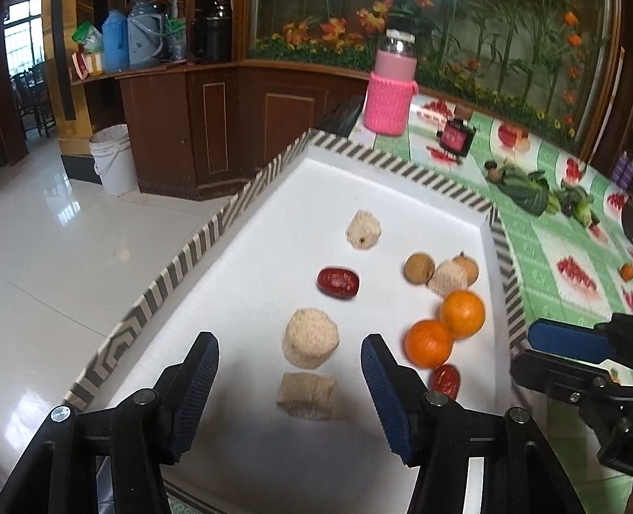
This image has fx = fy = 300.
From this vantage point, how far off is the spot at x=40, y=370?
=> 684 mm or so.
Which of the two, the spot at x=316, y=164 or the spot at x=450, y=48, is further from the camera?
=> The farther one is the spot at x=450, y=48.
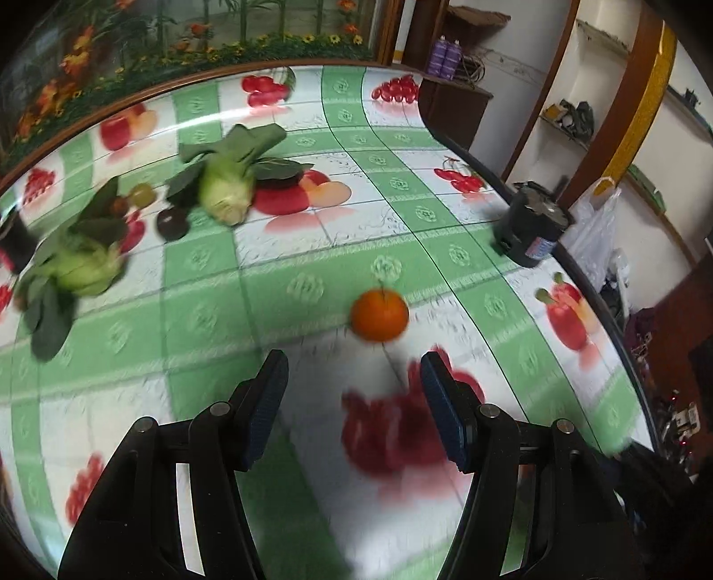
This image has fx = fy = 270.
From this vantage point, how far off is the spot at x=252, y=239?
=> 192 mm or so.
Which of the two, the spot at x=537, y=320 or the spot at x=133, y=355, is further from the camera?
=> The farther one is the spot at x=537, y=320.
